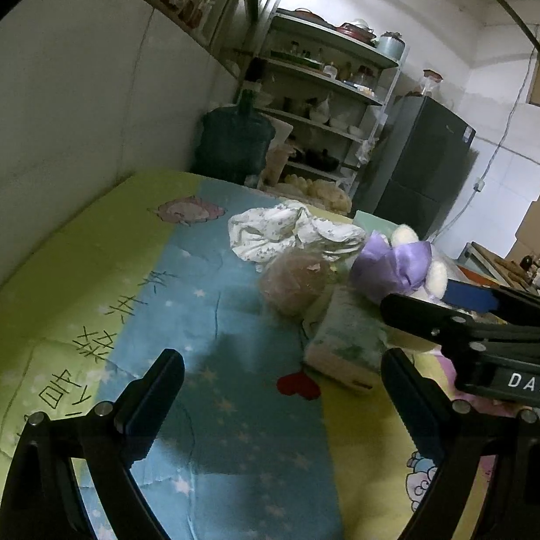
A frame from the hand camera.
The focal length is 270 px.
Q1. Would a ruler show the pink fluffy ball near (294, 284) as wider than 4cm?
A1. yep

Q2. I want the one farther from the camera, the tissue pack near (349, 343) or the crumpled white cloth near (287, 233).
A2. The crumpled white cloth is farther.

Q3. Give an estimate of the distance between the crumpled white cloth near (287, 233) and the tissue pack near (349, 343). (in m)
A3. It's about 0.084m.

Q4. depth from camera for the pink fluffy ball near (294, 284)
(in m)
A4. About 0.180m from the camera.

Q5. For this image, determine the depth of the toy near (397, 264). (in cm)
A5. Its depth is about 16.9cm.

